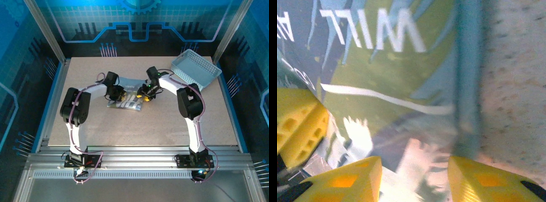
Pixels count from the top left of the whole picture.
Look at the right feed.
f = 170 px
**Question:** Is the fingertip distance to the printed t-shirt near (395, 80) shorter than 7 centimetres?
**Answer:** Yes

